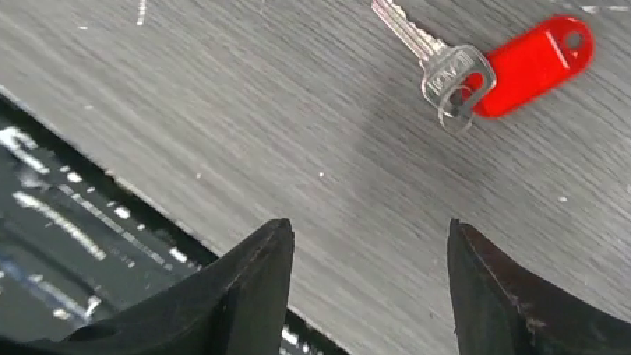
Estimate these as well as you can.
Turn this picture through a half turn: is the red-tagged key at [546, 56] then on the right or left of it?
left

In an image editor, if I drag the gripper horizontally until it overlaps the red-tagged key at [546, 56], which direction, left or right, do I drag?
right

